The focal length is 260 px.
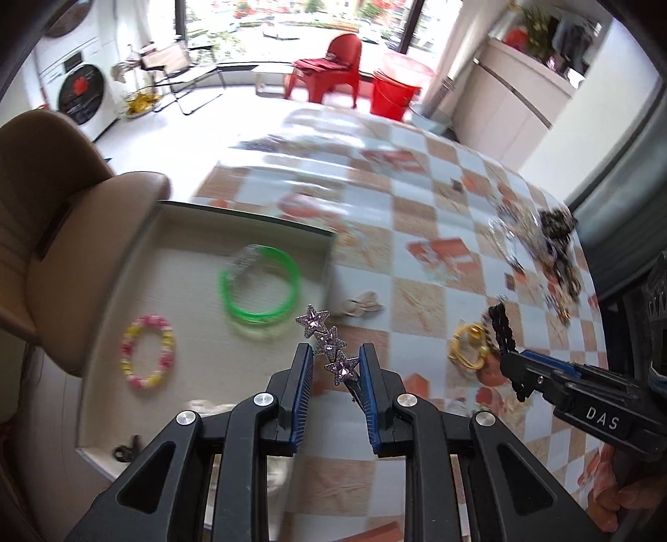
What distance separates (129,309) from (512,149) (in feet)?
4.528

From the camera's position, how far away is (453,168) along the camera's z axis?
0.385m

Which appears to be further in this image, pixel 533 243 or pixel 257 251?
pixel 533 243

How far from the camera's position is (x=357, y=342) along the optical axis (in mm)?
239

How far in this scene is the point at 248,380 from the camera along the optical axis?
0.669 ft

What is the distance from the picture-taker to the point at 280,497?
0.540ft

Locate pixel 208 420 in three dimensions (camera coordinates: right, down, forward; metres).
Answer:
(-0.041, 0.043, 0.067)

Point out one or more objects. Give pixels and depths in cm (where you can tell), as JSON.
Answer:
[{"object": "green bangle", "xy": [259, 288]}, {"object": "open tray", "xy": [138, 259], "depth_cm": 21.5}, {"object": "brown chair", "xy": [50, 200]}]

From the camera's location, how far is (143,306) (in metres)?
0.210

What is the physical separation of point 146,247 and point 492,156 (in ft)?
4.711

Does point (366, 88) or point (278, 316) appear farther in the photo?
point (366, 88)

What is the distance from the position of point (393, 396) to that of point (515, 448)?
0.149 ft

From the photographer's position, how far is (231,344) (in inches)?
8.43

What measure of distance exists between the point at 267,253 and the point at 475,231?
28.9cm

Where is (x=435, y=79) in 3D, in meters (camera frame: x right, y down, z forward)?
(0.680, -1.409, 1.242)

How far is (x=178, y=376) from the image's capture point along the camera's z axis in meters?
0.191

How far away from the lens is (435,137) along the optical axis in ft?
1.362

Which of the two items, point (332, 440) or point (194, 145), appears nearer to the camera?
point (332, 440)
